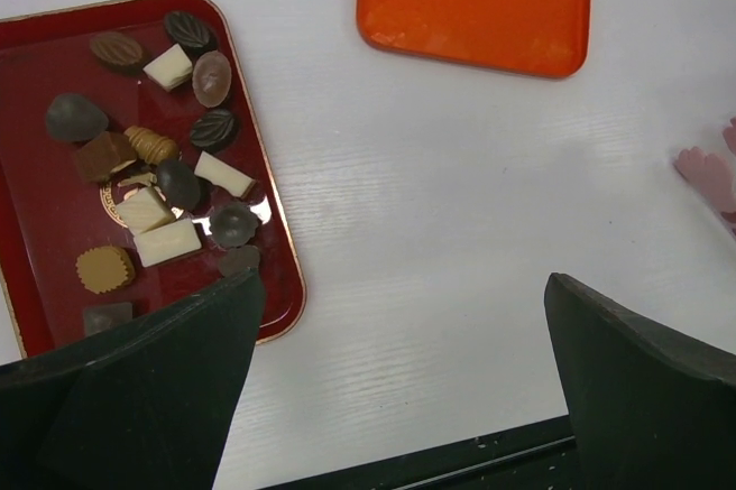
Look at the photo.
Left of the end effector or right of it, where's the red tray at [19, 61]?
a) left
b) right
a)
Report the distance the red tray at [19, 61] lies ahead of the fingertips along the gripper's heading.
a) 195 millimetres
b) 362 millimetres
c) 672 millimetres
a)
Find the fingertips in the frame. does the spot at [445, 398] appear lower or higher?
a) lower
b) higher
a)
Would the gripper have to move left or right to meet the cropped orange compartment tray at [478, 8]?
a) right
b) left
a)
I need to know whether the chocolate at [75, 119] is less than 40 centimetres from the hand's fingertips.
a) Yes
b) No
a)
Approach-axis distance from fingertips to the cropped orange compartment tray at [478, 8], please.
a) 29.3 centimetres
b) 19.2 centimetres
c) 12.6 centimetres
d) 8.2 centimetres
a)
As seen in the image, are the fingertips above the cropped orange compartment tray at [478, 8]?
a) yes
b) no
b)
